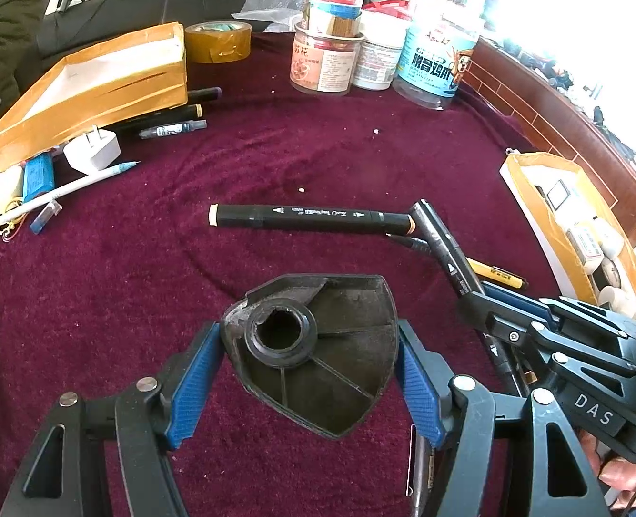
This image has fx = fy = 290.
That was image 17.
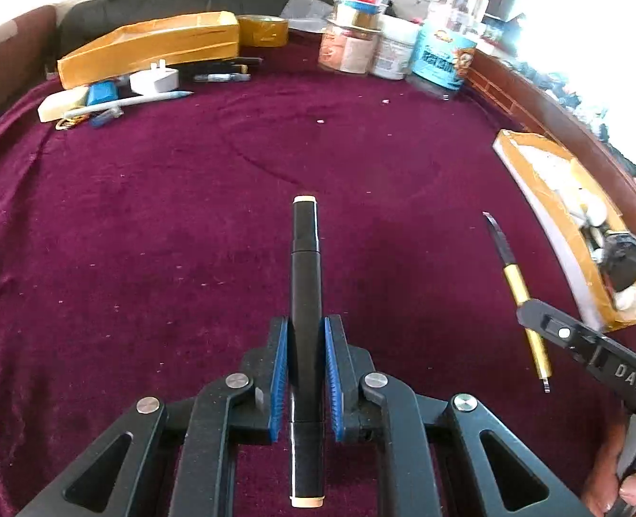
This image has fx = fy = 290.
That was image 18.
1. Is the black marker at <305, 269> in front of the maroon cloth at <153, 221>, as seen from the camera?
yep
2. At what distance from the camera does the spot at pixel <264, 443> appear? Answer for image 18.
68 millimetres
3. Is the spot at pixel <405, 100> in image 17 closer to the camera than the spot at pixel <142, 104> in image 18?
nope
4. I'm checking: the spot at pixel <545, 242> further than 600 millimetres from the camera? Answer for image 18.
nope
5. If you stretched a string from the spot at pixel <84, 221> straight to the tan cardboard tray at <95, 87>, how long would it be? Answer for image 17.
113 millimetres
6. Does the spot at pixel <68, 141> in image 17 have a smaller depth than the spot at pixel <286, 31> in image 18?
yep
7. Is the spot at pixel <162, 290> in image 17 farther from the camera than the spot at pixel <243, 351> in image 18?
yep
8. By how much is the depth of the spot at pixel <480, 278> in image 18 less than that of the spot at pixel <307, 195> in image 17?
34 millimetres
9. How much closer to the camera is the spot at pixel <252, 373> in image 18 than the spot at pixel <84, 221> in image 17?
86 millimetres
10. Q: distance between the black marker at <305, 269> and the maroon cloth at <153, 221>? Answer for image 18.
103 millimetres
